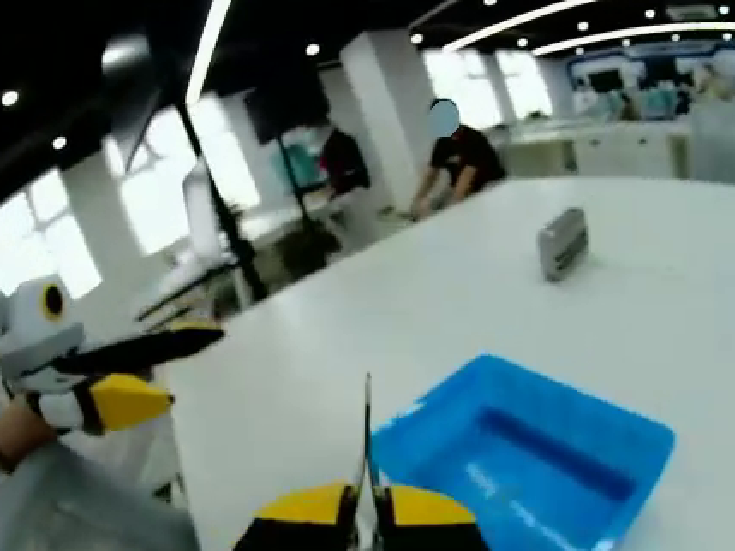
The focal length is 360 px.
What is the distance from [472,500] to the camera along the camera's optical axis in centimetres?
20.4

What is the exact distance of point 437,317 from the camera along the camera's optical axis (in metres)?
0.465

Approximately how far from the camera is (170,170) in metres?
3.435

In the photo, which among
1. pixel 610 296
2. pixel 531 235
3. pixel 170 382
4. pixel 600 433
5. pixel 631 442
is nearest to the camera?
pixel 631 442

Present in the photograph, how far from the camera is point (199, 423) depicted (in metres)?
0.400

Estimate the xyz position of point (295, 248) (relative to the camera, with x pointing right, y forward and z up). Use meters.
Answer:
(-0.531, 2.653, 0.200)

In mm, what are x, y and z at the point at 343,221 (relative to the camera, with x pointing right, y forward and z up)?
(-155, 2342, 352)

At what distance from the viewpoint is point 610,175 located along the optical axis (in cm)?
203.5

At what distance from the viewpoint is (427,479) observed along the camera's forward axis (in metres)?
0.234

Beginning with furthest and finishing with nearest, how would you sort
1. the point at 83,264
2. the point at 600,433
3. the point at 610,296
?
the point at 83,264
the point at 610,296
the point at 600,433

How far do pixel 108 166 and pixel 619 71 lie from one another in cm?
630.7

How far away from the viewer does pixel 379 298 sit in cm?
58.5

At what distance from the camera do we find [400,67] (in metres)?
3.483

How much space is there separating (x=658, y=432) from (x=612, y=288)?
28.2 cm

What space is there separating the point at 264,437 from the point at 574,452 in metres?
0.294

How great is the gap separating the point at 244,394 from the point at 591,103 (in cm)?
553.1

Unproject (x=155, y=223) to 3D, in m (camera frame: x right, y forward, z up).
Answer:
(-2.268, 3.401, 0.607)

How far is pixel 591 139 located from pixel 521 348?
8.018ft

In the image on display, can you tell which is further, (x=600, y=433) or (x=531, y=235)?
(x=531, y=235)

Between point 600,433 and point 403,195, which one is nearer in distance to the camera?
point 600,433

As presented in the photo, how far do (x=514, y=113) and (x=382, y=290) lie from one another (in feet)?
19.653

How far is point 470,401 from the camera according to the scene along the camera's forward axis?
0.265 m

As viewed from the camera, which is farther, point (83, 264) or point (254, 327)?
point (83, 264)
